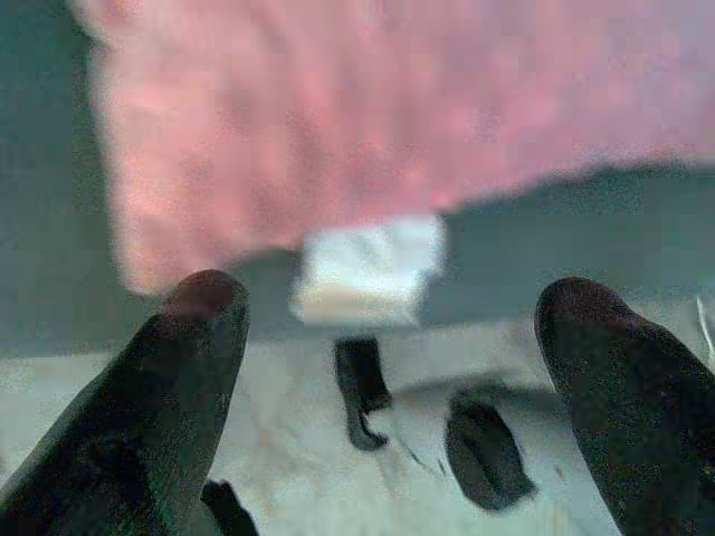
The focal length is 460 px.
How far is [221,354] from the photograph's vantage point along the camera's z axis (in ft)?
0.276

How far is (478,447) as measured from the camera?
354mm

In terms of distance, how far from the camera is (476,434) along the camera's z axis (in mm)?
359

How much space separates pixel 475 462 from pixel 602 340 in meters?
0.313

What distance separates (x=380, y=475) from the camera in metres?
0.745

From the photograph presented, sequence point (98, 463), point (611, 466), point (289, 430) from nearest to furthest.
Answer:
point (98, 463) < point (611, 466) < point (289, 430)

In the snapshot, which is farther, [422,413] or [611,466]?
[422,413]

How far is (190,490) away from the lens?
0.238 feet

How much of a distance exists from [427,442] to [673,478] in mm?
399

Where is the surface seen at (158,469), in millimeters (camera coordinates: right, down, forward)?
(-28, 27, 61)

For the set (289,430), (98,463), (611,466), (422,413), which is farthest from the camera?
(289,430)

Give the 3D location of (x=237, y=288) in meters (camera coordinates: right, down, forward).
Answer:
(-0.027, 0.004, 0.098)

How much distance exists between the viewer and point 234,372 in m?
0.094

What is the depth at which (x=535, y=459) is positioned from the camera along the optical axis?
1.046 feet

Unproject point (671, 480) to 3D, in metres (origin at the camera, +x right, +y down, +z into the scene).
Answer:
(0.042, 0.029, 0.060)

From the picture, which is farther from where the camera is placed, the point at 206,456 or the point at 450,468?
the point at 450,468

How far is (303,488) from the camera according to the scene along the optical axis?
68.2 centimetres

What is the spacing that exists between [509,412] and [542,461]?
0.046 meters

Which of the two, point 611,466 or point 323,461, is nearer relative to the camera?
point 611,466

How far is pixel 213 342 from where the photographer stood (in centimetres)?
8.0

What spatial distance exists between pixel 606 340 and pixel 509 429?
0.973 ft

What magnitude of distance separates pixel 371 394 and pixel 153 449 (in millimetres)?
663

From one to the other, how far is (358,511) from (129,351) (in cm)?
75.8
